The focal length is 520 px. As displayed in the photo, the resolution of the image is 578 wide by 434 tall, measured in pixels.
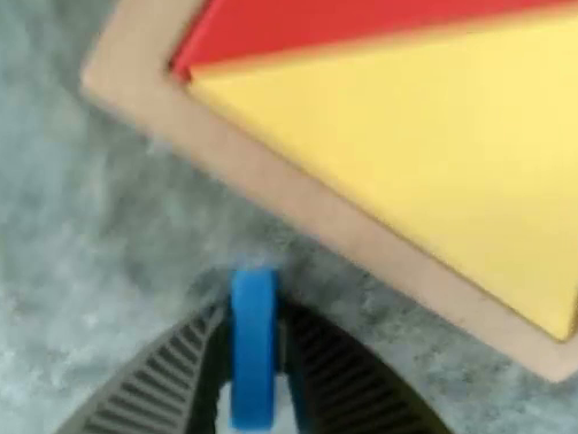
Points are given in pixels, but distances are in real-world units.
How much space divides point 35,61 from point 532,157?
0.275ft

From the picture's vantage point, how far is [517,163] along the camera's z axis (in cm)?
9.0

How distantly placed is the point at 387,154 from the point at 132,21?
45mm

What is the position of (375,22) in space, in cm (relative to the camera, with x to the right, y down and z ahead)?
(1.3, -2.8, 7.7)

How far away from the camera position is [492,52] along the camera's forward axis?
0.079 meters

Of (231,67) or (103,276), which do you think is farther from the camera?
(103,276)

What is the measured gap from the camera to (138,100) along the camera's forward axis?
83 millimetres

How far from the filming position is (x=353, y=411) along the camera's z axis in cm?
8.9

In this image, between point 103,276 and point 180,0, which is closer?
point 180,0

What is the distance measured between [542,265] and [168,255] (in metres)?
0.076

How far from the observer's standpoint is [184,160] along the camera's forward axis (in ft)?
0.316

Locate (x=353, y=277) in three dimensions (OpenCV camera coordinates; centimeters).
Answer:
(1.4, 1.3, 11.3)

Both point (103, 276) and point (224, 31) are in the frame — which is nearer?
point (224, 31)

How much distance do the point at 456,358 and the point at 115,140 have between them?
0.309 feet

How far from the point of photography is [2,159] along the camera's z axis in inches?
3.71

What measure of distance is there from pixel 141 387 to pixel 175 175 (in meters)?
0.039

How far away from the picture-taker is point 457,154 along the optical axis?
0.089 m

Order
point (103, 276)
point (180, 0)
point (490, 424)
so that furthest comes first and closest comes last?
point (490, 424) > point (103, 276) > point (180, 0)

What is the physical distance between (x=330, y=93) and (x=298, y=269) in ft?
0.139

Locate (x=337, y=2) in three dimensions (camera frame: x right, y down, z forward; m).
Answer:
(0.007, -0.030, 0.075)

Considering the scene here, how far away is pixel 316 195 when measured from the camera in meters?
0.093

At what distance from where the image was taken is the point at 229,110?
8.4cm

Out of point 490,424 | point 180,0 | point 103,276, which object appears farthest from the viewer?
point 490,424
